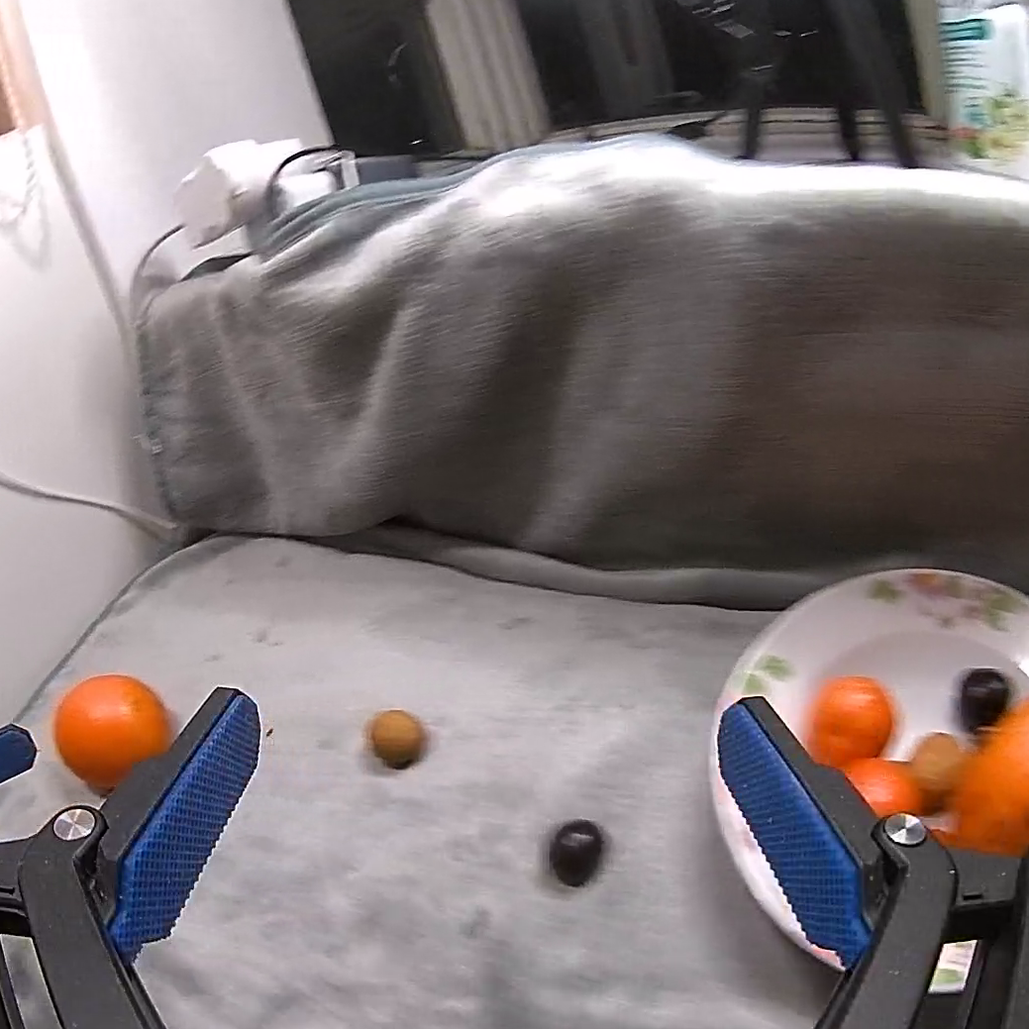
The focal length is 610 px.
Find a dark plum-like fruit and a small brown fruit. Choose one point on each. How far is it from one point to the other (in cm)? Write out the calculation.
Dark plum-like fruit: at (573, 851), depth ≈ 19.3 cm
Small brown fruit: at (397, 738), depth ≈ 25.4 cm
Gap across the image ≈ 7.3 cm
Depth gap = 25.4 - 19.3 = 6.1 cm
Total distance = sqrt(gap across the image^2 + depth gap^2) = sqrt(7.3^2 + 6.1^2) = 9.5 cm
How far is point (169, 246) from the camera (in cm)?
42.7
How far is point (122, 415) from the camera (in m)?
0.433
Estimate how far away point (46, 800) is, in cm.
27.8
